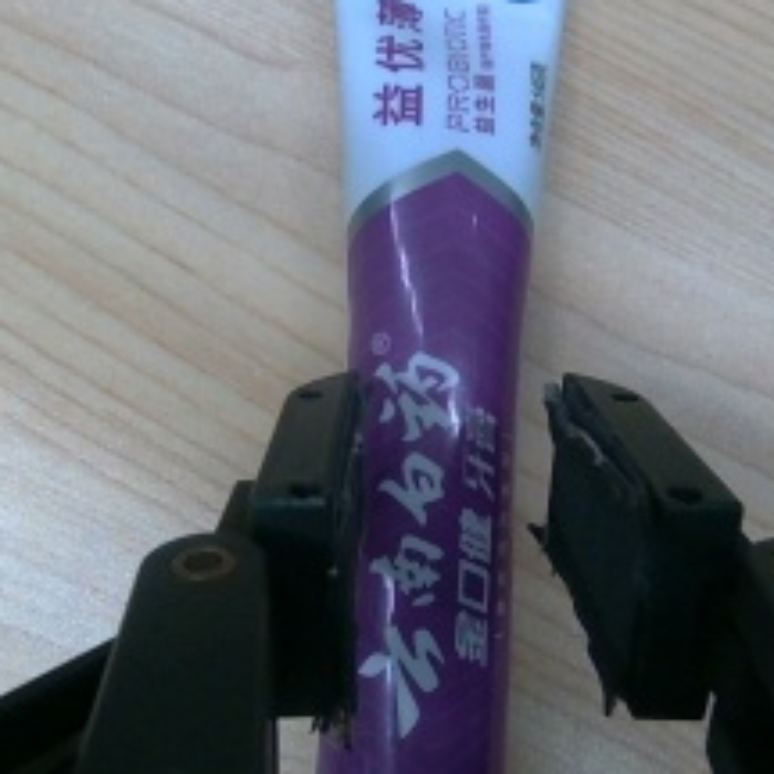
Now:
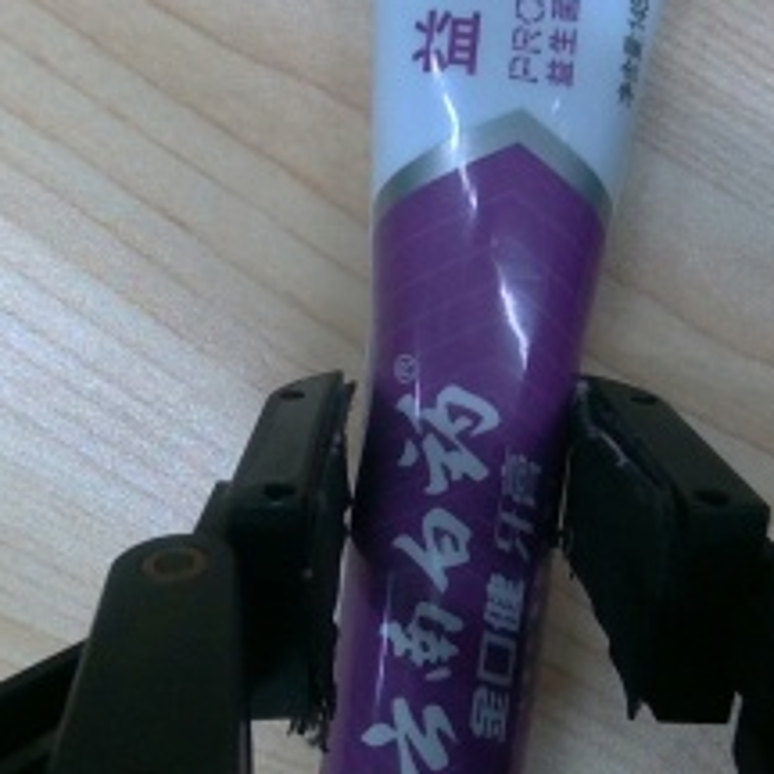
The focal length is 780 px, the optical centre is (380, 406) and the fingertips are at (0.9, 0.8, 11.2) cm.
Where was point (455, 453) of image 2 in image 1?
[426, 406]
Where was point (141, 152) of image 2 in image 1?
[150, 211]
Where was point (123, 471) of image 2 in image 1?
[133, 482]
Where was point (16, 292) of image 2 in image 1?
[37, 326]
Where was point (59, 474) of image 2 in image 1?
[72, 488]
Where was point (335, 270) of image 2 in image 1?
[314, 299]
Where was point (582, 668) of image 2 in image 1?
[551, 642]
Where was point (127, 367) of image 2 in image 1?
[136, 388]
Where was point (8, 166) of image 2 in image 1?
[39, 226]
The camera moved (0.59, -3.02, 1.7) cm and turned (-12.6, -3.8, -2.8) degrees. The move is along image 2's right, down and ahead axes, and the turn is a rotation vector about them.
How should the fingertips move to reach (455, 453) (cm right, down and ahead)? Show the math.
Match in image 1: (426, 406)
Lens distortion: small
With the camera's turn undone = (426, 406) rotated by (12.6, 3.8, 2.8) degrees = (484, 235)
Parallax in y = 235 - 453 = -218 px
Pixels from centre = 235 - 406 = -171 px
Depth = (focal length · move down - pixels from centre · move ahead) / parallax = (780 · (-3.02) - (-171) · 1.7) / (-218) = (-2355.6 - (-290.7)) / (-218) = -2064.9 / (-218) = 9.5 cm
Right of the camera = (x - centre x) · depth / focal length = (455 - 380) · 9.5 / 780 = 0.9 cm
Down from the camera = (y - centre y) · depth / focal length = (453 - 406) · 9.5 / 780 = 0.6 cm
Offset = (right, down, depth) - fingertips = (0.9, 0.6, 9.5) - (0.9, 0.8, 11.2) = (0.0, -0.2, -1.7) cm
Between the fingers? yes
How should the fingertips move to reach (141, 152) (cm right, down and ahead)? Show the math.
Match in image 1: (150, 211)
Lens distortion: small
With the camera's turn undone = (150, 211) rotated by (12.6, 3.8, 2.8) degrees = (203, 9)
Parallax in y = 9 - 152 = -143 px
Pixels from centre = 9 - 406 = -397 px
Depth = (focal length · move down - pixels from centre · move ahead) / parallax = (780 · (-3.02) - (-397) · 1.7) / (-143) = (-2355.6 - (-674.9)) / (-143) = -1680.7 / (-143) = 11.8 cm
Right of the camera = (x - centre x) · depth / focal length = (141 - 380) · 11.8 / 780 = -3.6 cm
Down from the camera = (y - centre y) · depth / focal length = (152 - 406) · 11.8 / 780 = -3.8 cm
Offset = (right, down, depth) - fingertips = (-3.6, -3.8, 11.8) - (0.9, 0.8, 11.2) = (-4.5, -4.6, 0.6) cm
Between the fingers? no
